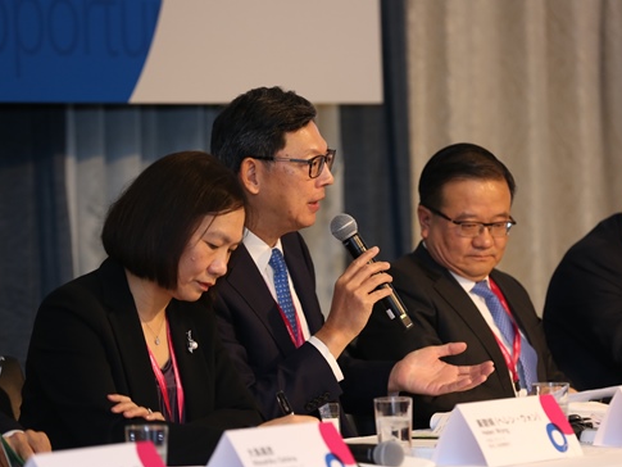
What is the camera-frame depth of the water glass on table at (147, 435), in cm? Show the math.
Opposite edges: (125, 438), (168, 438)
True span across the line of sight ≈ 7.4 cm
Apparent span = 168 - 125 = 43 px
Focal length ≈ 2580 px
Depth = focal length * true span / apparent span = 2580 * 7.4 / 43 = 444.0 cm
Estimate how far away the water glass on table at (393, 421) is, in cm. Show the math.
Opposite edges: (407, 396), (407, 454)
True span across the line of sight ≈ 11.3 cm
Apparent span = 454 - 396 = 58 px
Depth = focal length * true span / apparent span = 2580 * 11.3 / 58 = 502.7 cm
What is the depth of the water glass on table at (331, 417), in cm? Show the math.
Opposite edges: (338, 403), (338, 432)
True span across the line of sight ≈ 6.4 cm
Apparent span = 432 - 403 = 29 px
Depth = focal length * true span / apparent span = 2580 * 6.4 / 29 = 569.4 cm
